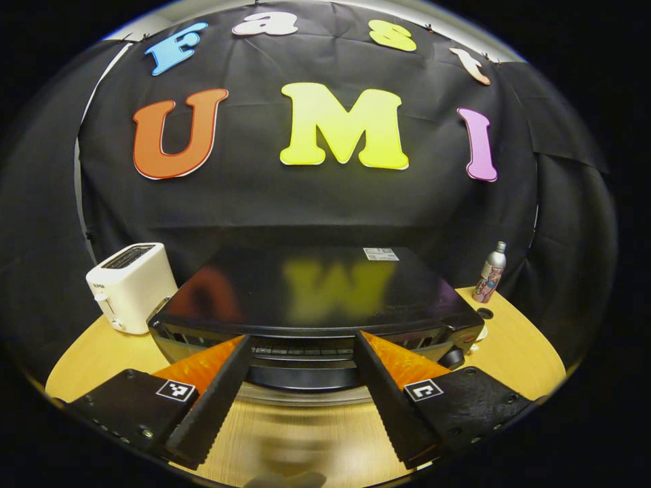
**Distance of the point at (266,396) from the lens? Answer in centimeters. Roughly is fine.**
18cm

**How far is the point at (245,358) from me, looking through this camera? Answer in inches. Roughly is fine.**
5in

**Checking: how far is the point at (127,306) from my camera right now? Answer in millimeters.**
240mm

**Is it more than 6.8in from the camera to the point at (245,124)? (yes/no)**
yes

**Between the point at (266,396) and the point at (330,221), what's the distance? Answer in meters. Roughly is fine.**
0.43m

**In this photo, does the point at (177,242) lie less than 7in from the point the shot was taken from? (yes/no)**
no

